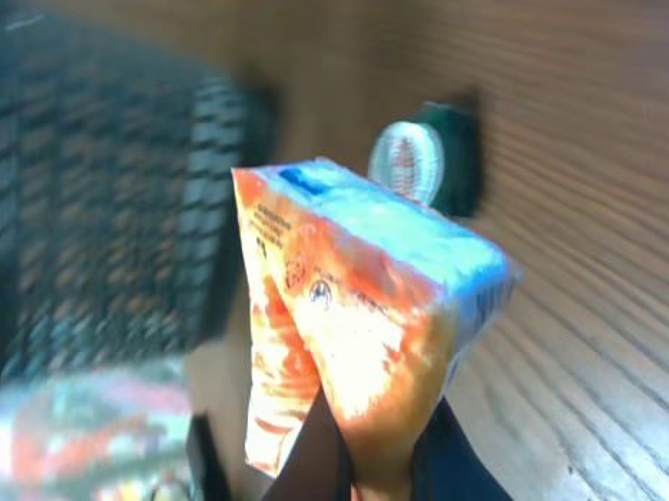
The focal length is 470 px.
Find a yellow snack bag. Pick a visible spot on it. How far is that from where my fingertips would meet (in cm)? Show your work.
Where the fingertips would meet: pixel (362, 411), depth ~ 9.5 cm
Yellow snack bag: pixel (383, 285), depth ~ 6.5 cm
Ahead = object depth - fingertip depth = 6.5 - 9.5 = -3.0 cm
Right of the fingertips ~ 0.3 cm
Down from the fingertips ~ -2.9 cm
Total distance = sqrt(ahead**2 + right**2 + down**2) = sqrt((-3.0)**2 + 0.3**2 + (-2.9)**2) = 4.2 cm
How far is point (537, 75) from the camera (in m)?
0.217
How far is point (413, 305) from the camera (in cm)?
6.2
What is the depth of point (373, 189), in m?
0.086
